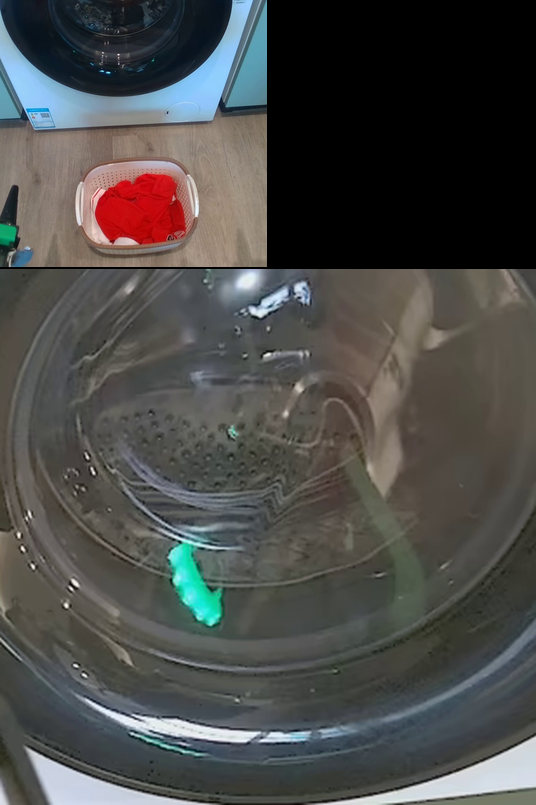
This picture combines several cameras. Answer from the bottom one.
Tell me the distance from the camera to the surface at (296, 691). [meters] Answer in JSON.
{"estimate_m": 0.576}
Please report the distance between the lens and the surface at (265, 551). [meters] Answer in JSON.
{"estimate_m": 0.555}
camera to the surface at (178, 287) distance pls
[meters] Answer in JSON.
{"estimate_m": 0.463}
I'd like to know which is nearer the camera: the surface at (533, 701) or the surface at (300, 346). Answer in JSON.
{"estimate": "surface at (300, 346)"}
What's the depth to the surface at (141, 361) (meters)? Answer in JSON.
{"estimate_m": 0.485}
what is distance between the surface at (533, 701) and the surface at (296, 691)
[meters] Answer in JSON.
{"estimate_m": 0.132}
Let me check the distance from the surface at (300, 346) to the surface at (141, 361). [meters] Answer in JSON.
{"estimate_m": 0.083}
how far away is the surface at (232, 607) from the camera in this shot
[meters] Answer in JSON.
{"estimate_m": 0.572}
